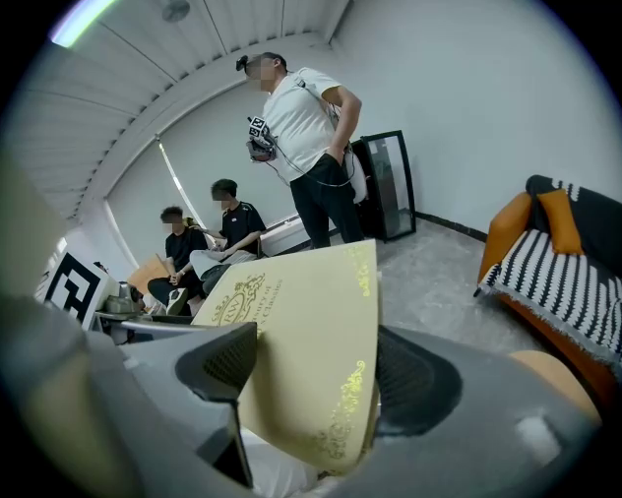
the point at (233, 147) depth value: 171.1 centimeters
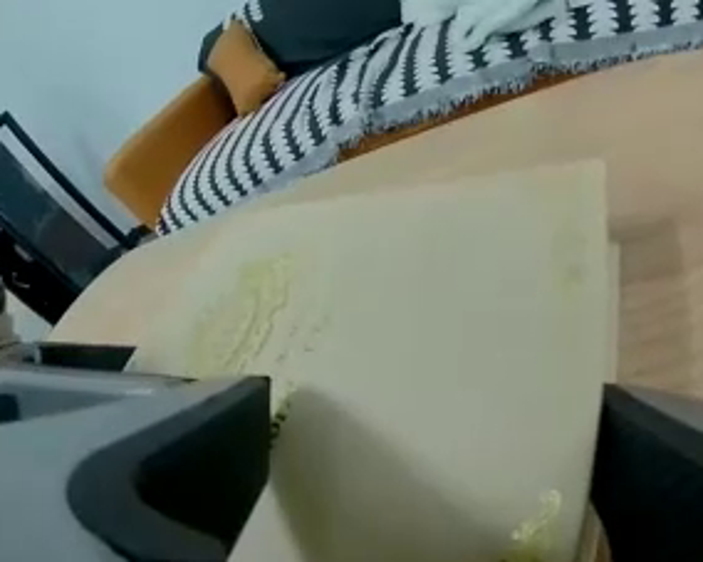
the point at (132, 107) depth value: 153.2 centimeters
